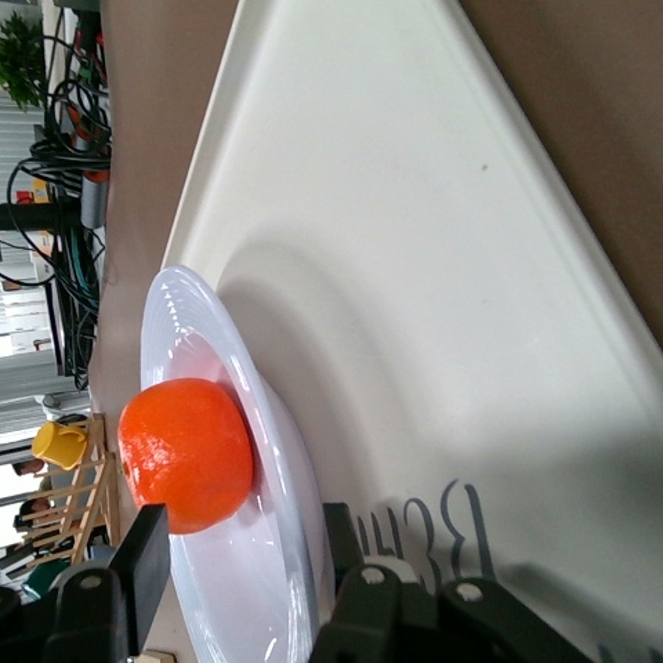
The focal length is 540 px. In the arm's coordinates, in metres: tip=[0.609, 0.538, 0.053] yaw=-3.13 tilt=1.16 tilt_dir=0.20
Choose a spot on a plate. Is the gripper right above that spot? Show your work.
Plate: at (279, 477)
Where the gripper would land: (369, 492)
Gap right in the picture: about 0.002 m
Gap up in the picture: about 0.017 m
Picture right, in the arm's axes = (cos(yaw), sin(yaw)) = (cos(-3.13), sin(-3.13)) = (-1.000, -0.012)
Picture up, in the arm's axes = (-sin(yaw), cos(yaw)) = (0.012, -1.000)
Move = gap right * picture right + gap up * picture up = 0.002 * (-1.000, -0.012) + 0.017 * (0.012, -1.000) = (-0.002, -0.017) m
New position = tip + move = (0.609, 0.538) + (-0.002, -0.017) = (0.607, 0.521) m
Length of the move = sqrt((-0.002)^2 + (-0.017)^2) = 0.017 m
Lined up (within 0.02 m)? 0.017 < 0.02, so yes
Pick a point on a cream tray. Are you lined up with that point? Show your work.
Cream tray: at (428, 276)
Where the gripper would land: (369, 492)
Gap right in the picture: about 0.023 m
Gap up in the picture: about 0.078 m
Picture right, in the arm's axes = (cos(yaw), sin(yaw)) = (cos(-3.13), sin(-3.13)) = (-1.000, -0.012)
Picture up, in the arm's axes = (-sin(yaw), cos(yaw)) = (0.012, -1.000)
Move = gap right * picture right + gap up * picture up = 0.023 * (-1.000, -0.012) + 0.078 * (0.012, -1.000) = (-0.022, -0.078) m
New position = tip + move = (0.609, 0.538) + (-0.022, -0.078) = (0.587, 0.460) m
Length of the move = sqrt((-0.022)^2 + (-0.078)^2) = 0.081 m
Lined up (within 0.02 m)? 0.081 >= 0.02, so no
